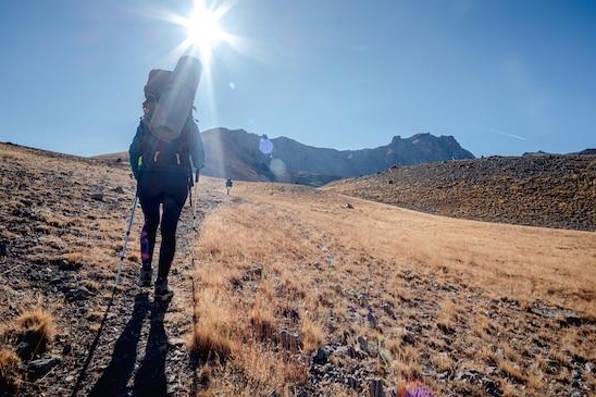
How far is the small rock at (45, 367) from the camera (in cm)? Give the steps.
Endpoints: (27, 369), (60, 360)
Real span ≈ 34.6 cm
Span in the image = √((60 - 27)² + (369 - 360)²) = 34 px
Focal length ≈ 280 px
Depth = focal length · real span / span in the image = 280 · 34.6 / 34 = 284.9 cm
